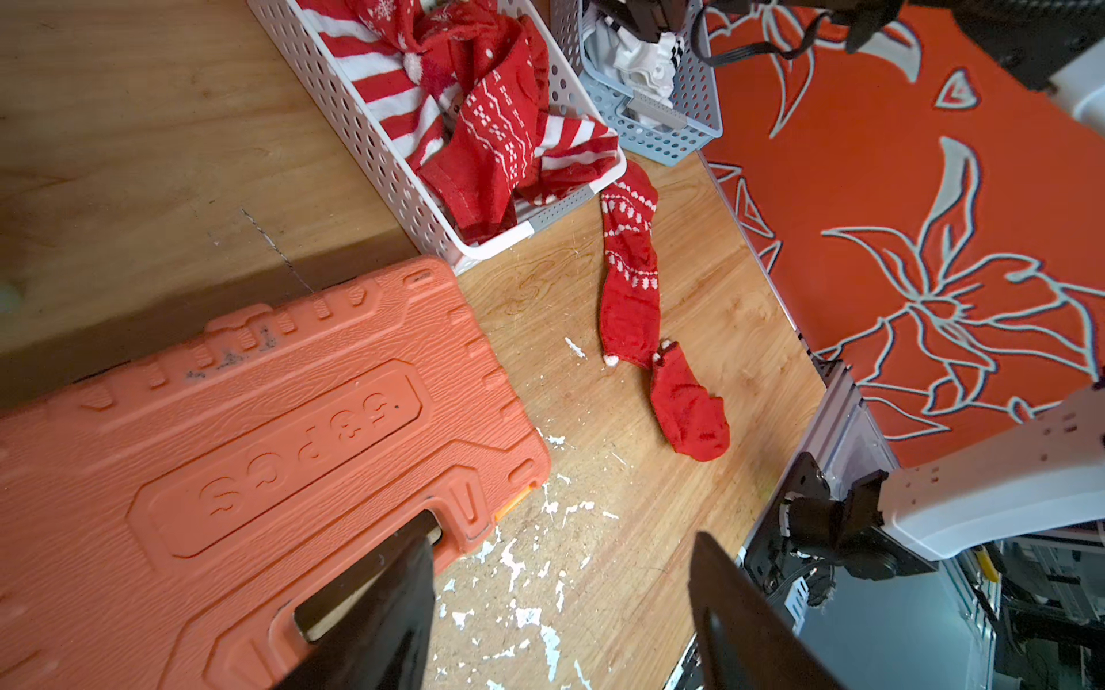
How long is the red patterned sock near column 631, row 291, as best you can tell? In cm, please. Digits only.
24.4
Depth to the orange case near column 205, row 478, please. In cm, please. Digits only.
20.1
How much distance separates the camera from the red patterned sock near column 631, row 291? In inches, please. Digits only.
17.7
